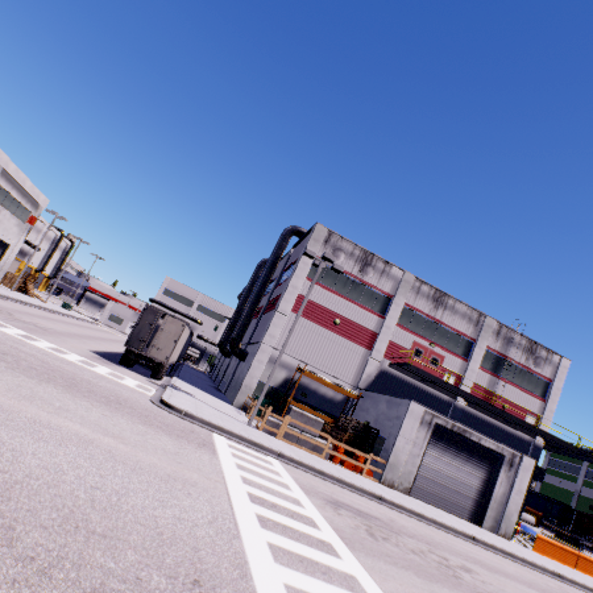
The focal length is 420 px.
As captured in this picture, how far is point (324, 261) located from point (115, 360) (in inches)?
578

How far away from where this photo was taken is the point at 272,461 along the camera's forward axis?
15.9 metres

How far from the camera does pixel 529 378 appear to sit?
35.6 meters

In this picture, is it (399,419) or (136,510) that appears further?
(399,419)

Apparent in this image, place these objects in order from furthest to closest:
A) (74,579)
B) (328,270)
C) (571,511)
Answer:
(571,511)
(328,270)
(74,579)

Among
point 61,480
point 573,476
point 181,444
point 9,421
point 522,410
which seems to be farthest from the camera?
point 573,476

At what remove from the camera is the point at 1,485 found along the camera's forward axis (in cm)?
517

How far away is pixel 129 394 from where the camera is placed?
1620 cm

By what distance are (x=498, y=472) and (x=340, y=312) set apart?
1452 cm

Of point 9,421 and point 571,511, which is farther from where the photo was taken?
point 571,511

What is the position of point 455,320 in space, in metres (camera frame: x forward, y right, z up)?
(34.44, 12.90, -2.09)

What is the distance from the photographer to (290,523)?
912 cm

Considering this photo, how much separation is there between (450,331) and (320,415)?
13.3 meters

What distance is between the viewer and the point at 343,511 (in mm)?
12803

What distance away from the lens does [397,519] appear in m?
15.8

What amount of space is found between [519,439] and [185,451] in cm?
3247

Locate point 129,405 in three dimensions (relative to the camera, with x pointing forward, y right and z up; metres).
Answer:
(14.11, -5.67, -3.74)

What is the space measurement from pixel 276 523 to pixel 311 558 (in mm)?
1254

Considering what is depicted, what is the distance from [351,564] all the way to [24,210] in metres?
49.4

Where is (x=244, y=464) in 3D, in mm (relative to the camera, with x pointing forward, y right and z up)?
(13077, -1638, -5337)

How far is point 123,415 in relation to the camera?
12.1 m

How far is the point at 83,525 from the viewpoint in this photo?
16.8ft

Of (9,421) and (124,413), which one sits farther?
(124,413)
